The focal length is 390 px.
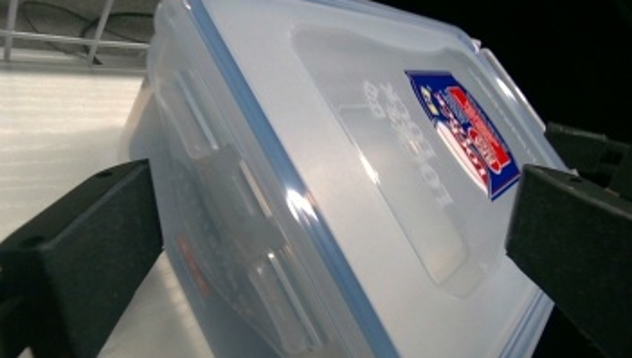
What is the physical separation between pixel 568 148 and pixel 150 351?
313mm

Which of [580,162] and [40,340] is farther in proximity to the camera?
[580,162]

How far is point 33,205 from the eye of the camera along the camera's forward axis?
267mm

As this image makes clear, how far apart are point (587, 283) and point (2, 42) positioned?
0.413 m

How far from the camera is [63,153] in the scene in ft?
0.980

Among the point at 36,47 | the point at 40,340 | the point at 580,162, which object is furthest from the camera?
the point at 36,47

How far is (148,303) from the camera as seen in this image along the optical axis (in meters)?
0.286

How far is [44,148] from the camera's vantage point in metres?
0.292

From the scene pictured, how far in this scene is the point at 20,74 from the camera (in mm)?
311

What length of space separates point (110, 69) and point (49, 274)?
1.191ft

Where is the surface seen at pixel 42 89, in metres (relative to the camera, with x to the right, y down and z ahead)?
(-0.224, -0.074, 0.316)

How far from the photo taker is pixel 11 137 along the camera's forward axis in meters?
0.282

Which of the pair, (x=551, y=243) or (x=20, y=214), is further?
(x=20, y=214)

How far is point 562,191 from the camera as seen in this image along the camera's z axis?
8.2cm

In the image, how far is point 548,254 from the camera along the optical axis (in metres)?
0.086

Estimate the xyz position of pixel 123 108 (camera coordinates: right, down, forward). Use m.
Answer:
(-0.175, -0.064, 0.353)

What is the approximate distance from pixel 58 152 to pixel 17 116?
0.131 feet

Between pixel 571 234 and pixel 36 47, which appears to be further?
pixel 36 47

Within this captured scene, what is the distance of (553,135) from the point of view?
24.2 cm

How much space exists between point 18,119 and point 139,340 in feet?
0.625

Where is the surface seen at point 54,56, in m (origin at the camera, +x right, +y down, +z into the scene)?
(-0.228, -0.107, 0.337)

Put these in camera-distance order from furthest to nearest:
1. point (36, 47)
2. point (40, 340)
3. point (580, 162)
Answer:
point (36, 47) → point (580, 162) → point (40, 340)
